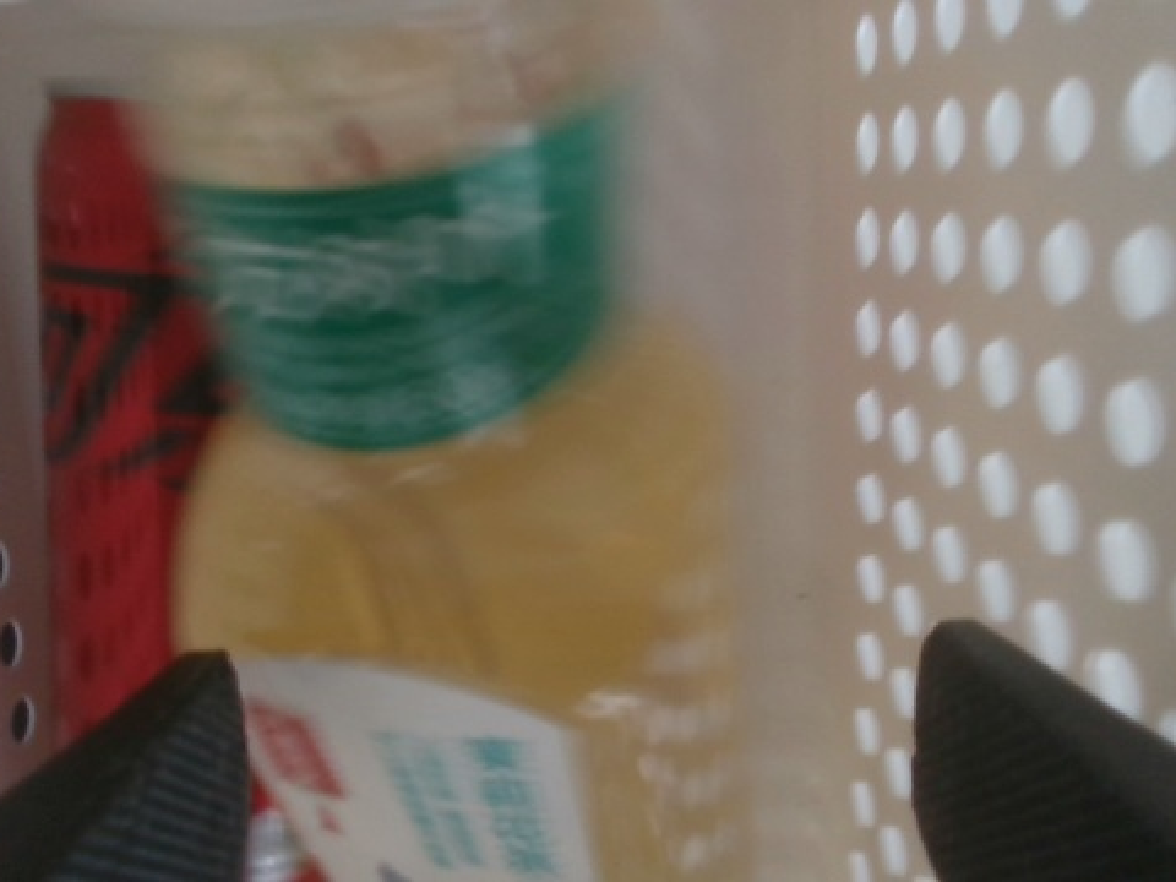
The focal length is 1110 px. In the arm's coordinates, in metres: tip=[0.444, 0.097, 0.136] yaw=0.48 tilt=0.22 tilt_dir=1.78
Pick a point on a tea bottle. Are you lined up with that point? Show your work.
Tea bottle: at (478, 466)
Where the gripper would land: (552, 555)
Error right in the picture ≈ -0.012 m
Error up in the picture ≈ 0.016 m
Picture right, in the arm's axes = (cos(yaw), sin(yaw)) = (cos(0.48), sin(0.48)) = (0.887, 0.462)
Picture up, in the arm's axes = (-sin(yaw), cos(yaw)) = (-0.462, 0.887)
Move = error right * picture right + error up * picture up = -0.012 * (0.887, 0.462) + 0.016 * (-0.462, 0.887) = (-0.018, 0.009) m
Goal = tip + move = (0.444, 0.097) + (-0.018, 0.009) = (0.426, 0.106) m
Length of the move = sqrt((-0.018)^2 + 0.009^2) = 0.02012 m
Lined up (within 0.02 m)? 0.02012 >= 0.02, so no
